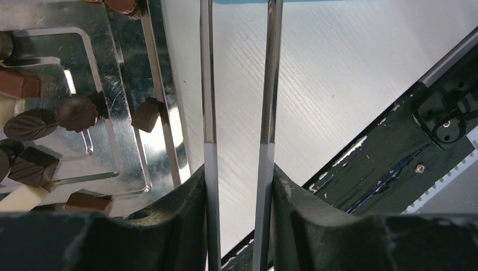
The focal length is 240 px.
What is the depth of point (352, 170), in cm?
26.7
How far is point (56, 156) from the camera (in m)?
0.219
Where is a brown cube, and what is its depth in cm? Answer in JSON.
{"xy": [18, 84], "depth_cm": 18.1}
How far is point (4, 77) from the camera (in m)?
0.177
